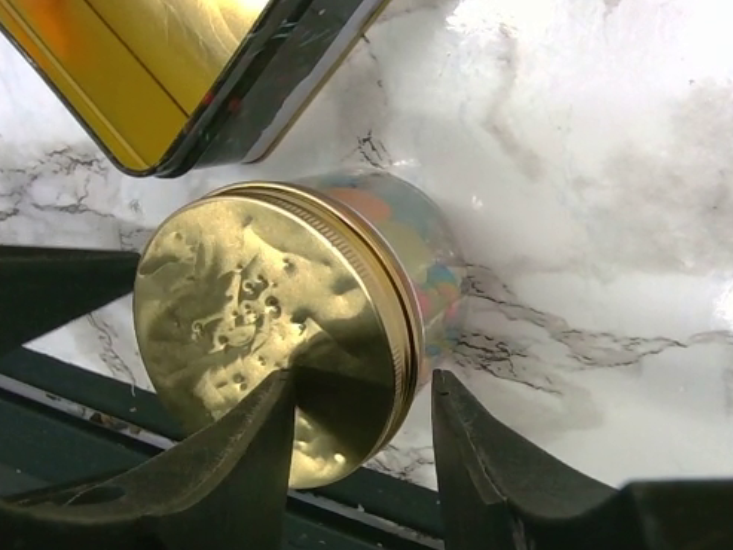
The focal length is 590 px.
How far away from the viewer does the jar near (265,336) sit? About 14.9 centimetres.
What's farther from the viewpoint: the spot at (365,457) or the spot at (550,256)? The more distant is the spot at (550,256).
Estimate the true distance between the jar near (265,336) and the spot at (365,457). Around 4.0 centimetres, point to point.
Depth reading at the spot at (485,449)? It's 9.0 centimetres away.
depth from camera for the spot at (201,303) It's 15.6 centimetres away.
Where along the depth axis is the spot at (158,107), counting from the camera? It's 20.5 centimetres away.
